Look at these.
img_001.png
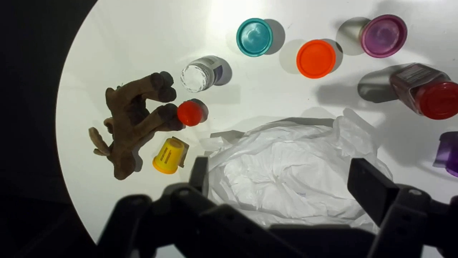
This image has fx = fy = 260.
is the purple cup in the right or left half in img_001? right
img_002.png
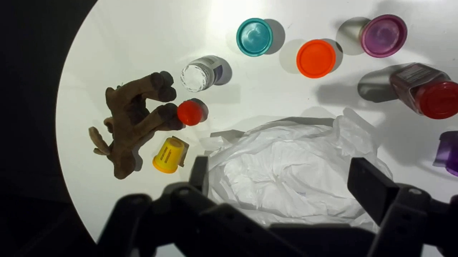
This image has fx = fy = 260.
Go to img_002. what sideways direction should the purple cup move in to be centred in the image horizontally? left
